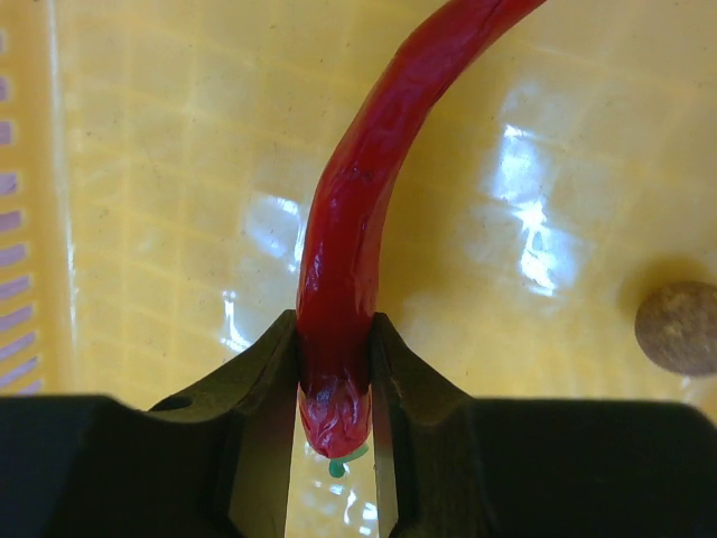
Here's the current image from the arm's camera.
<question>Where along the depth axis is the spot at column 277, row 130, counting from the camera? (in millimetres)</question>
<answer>140 millimetres</answer>
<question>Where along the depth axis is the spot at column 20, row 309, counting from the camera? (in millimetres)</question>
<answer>175 millimetres</answer>
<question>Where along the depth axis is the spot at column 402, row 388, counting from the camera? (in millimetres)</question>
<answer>83 millimetres</answer>
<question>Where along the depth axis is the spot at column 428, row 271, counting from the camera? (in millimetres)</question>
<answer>150 millimetres</answer>
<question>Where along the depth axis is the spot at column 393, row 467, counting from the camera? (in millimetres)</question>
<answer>73 millimetres</answer>
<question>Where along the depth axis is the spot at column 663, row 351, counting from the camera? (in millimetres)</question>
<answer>124 millimetres</answer>
